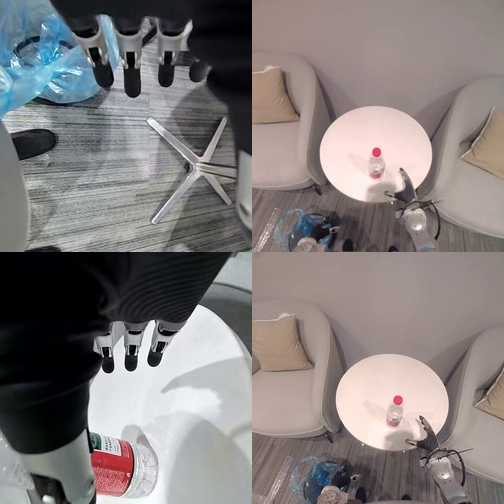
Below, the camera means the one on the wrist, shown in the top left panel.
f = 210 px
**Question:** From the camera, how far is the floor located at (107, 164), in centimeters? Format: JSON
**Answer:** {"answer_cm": 61.4}

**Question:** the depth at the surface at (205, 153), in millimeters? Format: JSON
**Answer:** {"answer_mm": 679}

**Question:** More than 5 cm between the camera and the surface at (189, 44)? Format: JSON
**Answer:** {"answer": true}

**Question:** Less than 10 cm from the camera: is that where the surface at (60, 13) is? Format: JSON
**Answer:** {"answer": true}

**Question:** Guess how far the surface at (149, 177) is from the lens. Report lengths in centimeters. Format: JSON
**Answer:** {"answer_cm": 65.4}

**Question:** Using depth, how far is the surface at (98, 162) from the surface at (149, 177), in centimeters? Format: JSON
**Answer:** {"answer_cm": 17.0}

